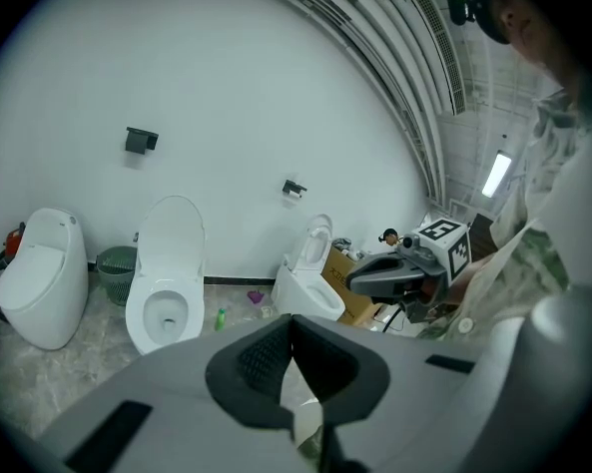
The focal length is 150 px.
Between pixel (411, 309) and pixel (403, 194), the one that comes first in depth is pixel (411, 309).
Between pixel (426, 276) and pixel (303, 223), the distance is 1.4m.
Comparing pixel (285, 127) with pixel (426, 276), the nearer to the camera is pixel (426, 276).
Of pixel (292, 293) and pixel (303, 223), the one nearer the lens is pixel (292, 293).
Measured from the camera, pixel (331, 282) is 1.7m away.
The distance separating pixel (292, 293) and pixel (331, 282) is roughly 0.7m.
